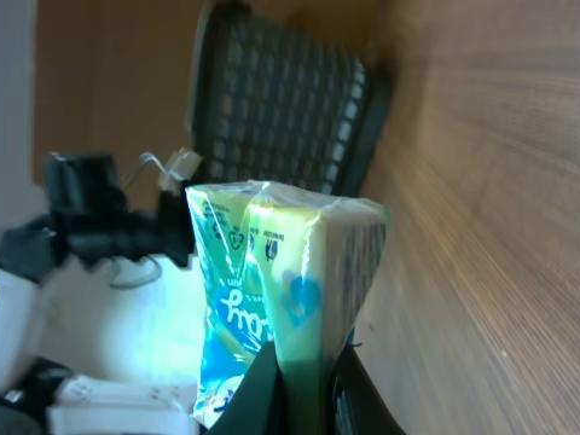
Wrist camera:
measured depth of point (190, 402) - 534 millimetres
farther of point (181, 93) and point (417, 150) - Point (181, 93)
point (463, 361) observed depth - 250 millimetres
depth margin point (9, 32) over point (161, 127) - 1238 millimetres
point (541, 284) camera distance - 195 millimetres
